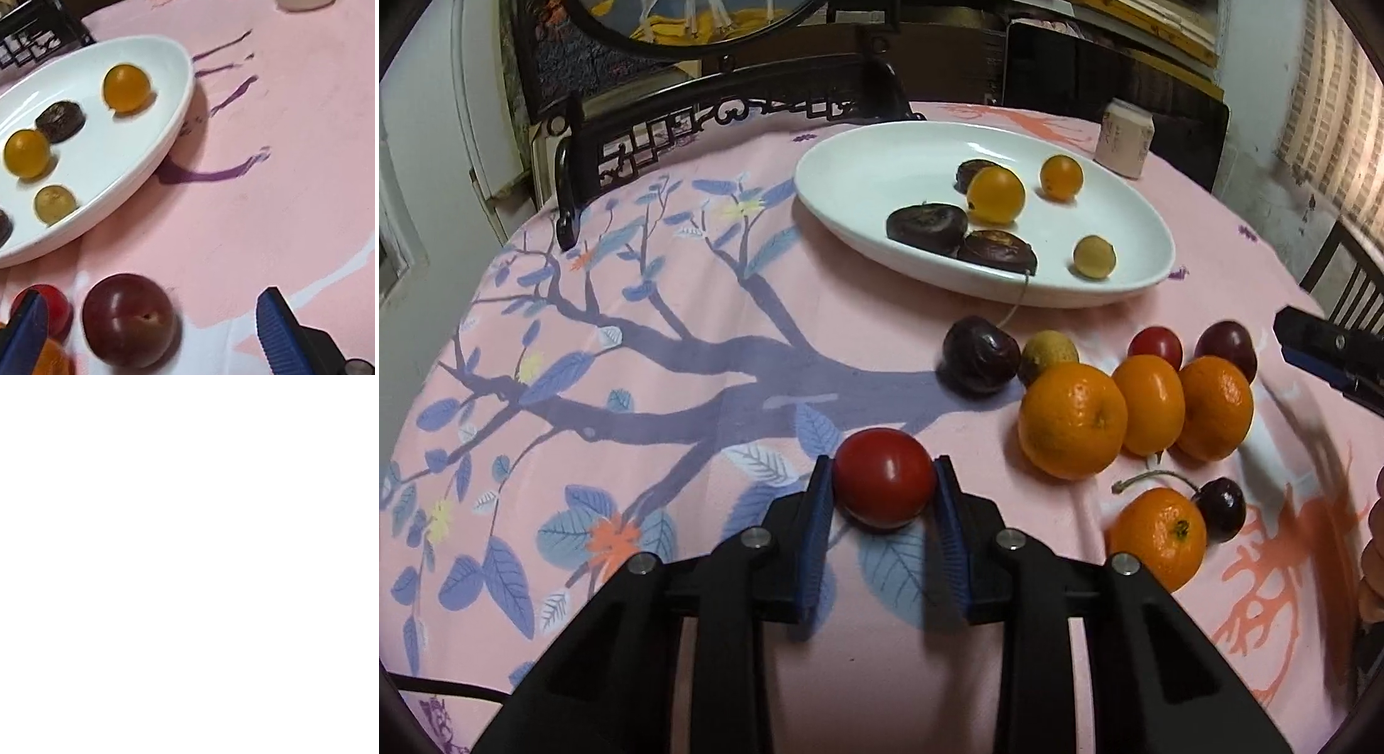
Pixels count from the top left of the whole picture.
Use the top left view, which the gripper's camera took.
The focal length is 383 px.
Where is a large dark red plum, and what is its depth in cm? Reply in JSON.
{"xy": [130, 320], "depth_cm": 14.1}
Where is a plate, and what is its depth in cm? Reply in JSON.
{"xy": [160, 140], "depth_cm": 20.2}
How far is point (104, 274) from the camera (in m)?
0.20
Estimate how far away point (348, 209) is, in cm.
16.4
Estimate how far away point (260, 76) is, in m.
0.27
